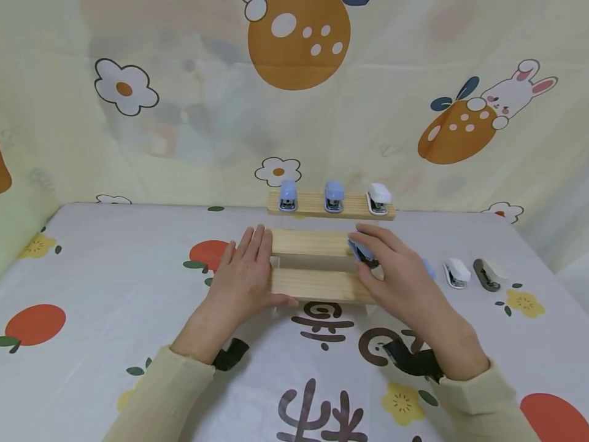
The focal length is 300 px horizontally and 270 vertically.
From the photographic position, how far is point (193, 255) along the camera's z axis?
0.564m

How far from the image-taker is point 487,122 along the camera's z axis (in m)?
0.536

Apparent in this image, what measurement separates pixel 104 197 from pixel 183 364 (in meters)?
0.506

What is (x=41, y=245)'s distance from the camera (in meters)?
0.549

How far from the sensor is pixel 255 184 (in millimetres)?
609

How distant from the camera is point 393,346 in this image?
37.2 centimetres

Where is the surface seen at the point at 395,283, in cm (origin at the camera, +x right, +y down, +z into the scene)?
(11.0, 7.5, 33.6)

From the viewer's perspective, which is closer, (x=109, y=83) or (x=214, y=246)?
(x=109, y=83)

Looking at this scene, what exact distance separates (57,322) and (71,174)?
315 millimetres

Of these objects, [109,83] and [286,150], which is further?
[286,150]

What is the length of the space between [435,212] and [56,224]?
2.734 feet

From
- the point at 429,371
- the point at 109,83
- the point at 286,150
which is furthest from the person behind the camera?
the point at 286,150

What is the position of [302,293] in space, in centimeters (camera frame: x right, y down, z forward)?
(1.1, 12.1, 45.4)

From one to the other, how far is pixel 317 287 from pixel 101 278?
0.373m

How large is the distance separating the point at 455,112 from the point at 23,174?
0.785 meters

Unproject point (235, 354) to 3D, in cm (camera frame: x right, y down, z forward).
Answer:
(-7.6, 19.0, 38.2)

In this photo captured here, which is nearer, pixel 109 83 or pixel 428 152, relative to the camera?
pixel 109 83

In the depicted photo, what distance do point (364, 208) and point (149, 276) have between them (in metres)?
0.390

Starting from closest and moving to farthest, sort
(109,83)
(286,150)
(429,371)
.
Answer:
(429,371), (109,83), (286,150)

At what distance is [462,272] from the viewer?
536mm

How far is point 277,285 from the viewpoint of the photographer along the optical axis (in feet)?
1.506

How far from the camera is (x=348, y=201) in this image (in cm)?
49.9

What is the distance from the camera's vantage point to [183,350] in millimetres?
321
